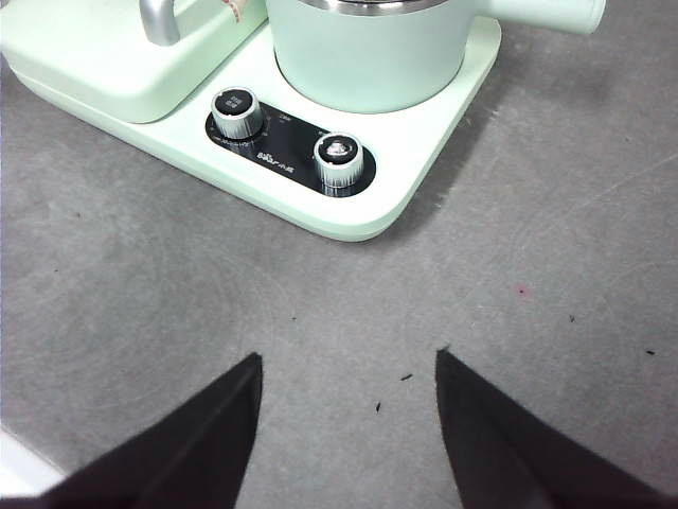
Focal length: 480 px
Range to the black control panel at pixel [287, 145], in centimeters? 34.1 cm
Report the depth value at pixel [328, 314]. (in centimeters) 33.9 cm
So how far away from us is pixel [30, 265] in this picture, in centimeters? 36.2 cm
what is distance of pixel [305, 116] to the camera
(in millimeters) 359 mm
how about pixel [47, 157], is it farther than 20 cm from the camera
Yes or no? Yes
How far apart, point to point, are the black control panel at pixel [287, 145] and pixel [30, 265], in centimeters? 21.5 cm
